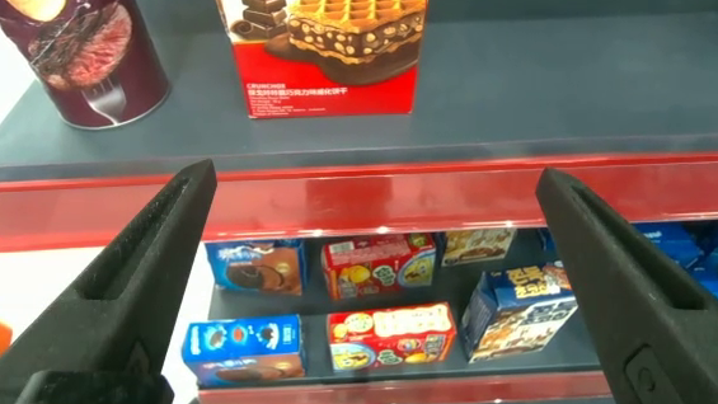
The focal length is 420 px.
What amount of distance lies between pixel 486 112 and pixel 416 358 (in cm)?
36.6

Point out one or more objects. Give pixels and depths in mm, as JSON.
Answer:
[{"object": "wafer box", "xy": [325, 38], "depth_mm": 208}]

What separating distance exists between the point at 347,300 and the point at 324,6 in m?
0.451

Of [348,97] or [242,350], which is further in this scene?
[242,350]

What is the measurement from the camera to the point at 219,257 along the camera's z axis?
1.816ft

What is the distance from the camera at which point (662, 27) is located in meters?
0.315

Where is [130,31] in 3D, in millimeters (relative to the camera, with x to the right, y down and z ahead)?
(-124, -92, 218)

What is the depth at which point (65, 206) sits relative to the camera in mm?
218

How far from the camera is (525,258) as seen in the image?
2.035 feet

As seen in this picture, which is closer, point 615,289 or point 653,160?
point 615,289

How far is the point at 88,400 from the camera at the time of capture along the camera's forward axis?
6.2 centimetres

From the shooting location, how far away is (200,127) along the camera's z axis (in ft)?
0.783

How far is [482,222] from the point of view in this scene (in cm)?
24.5

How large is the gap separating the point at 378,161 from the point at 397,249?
324 millimetres

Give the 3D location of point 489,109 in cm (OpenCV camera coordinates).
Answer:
(7.7, -5.5, 24.9)

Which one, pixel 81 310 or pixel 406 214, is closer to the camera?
pixel 81 310

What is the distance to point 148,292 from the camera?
83 mm

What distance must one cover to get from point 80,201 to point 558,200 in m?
0.229
